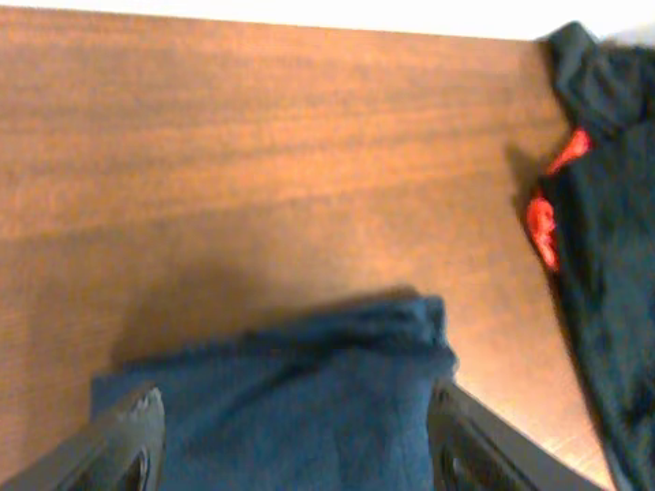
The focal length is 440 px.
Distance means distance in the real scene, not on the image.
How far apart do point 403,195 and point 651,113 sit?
355 mm

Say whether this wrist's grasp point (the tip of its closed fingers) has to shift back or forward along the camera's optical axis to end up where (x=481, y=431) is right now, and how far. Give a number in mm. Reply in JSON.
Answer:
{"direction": "back", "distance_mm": 24}

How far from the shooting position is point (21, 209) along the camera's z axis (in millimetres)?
237

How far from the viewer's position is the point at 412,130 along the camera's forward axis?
1.308ft

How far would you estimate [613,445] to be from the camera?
0.42m

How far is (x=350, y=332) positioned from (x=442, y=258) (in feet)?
0.39

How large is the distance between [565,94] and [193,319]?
1.587 ft

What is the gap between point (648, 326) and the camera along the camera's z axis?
455mm

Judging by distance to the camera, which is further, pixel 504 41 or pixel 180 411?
pixel 504 41

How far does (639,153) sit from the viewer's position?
49.9 centimetres

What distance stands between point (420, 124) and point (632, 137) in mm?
264

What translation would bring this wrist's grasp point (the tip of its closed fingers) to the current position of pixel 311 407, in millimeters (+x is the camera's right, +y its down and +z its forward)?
(-3, 68, 183)

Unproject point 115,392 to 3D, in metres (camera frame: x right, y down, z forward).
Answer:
(-0.114, 0.079, 0.230)

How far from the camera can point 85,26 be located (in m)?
0.28

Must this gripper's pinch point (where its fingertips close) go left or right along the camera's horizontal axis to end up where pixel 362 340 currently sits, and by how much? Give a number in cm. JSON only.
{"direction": "right", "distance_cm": 3.1}

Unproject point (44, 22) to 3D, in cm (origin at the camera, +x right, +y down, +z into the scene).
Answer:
(-17.9, -14.1, 26.6)

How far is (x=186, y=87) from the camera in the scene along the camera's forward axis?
30.3 centimetres

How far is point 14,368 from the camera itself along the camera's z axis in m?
0.22

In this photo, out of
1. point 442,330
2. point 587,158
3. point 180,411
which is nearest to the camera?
point 180,411

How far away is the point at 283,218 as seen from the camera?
0.32 metres

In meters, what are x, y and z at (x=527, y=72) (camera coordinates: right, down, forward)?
(0.222, -0.192, 0.505)

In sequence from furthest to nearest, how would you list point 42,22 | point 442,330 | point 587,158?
point 587,158 → point 442,330 → point 42,22

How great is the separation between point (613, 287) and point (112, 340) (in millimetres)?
439

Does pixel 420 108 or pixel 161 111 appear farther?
pixel 420 108

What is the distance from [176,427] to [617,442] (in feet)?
1.29

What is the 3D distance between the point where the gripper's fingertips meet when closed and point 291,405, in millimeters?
190

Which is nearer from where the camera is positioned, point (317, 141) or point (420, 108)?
point (317, 141)
